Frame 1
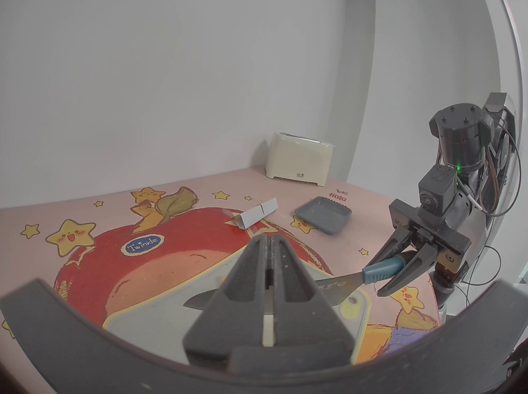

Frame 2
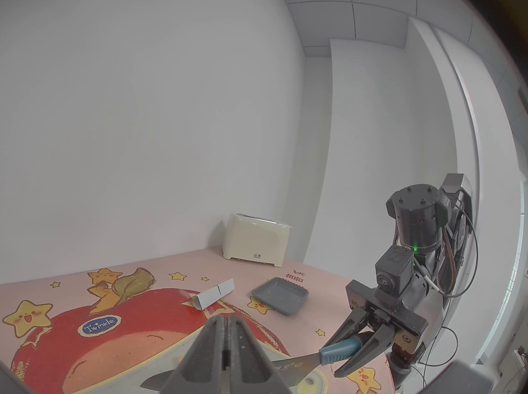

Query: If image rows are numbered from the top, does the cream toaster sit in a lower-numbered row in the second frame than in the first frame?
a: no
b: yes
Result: a
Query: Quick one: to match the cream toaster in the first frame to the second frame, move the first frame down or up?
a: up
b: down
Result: b
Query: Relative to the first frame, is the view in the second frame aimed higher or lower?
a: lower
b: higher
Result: b
